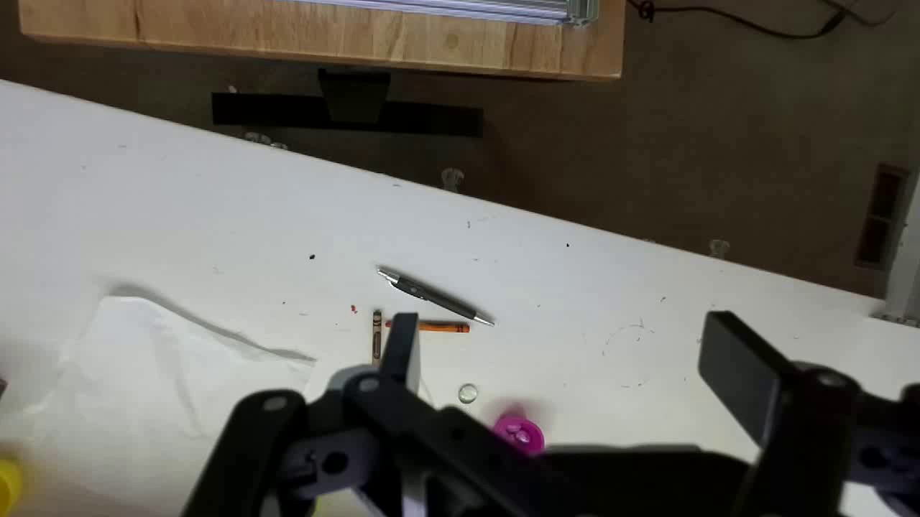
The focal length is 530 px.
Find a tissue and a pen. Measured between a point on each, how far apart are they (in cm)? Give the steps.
Tissue: pixel (157, 401), depth ≈ 51.7 cm
Pen: pixel (435, 296), depth ≈ 55.0 cm
Offset in the image plane ≈ 28.8 cm
Depth offset = 55.0 - 51.7 = 3.3 cm
Distance = sqrt(offset in the image plane^2 + depth offset^2) = sqrt(28.8^2 + 3.3^2) = 29.0 cm
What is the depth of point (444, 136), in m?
1.338
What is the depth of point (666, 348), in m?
0.617
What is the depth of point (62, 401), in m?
0.501
